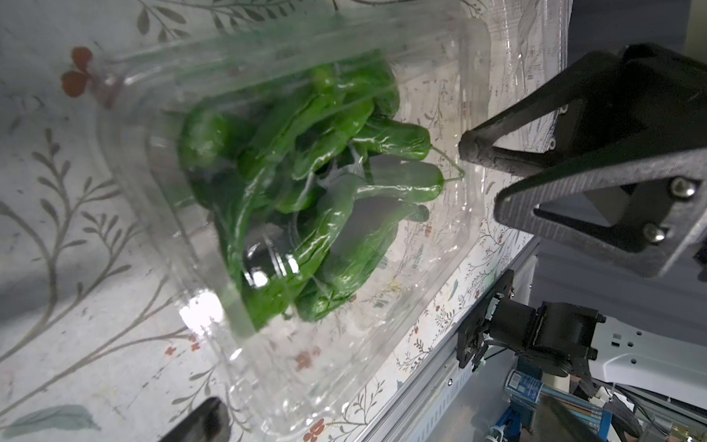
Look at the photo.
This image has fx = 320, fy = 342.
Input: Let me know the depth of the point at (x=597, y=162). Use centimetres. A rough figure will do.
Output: Somewhere near 11 centimetres.
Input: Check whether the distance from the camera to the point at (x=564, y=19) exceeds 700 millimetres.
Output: no
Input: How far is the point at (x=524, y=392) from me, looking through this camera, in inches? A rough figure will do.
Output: Around 27 inches.
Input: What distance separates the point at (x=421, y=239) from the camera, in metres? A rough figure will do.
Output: The camera is 0.29 metres from the point at (x=421, y=239).
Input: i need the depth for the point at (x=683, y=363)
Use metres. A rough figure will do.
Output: The depth is 0.31 metres.
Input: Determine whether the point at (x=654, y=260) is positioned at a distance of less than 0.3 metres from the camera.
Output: yes
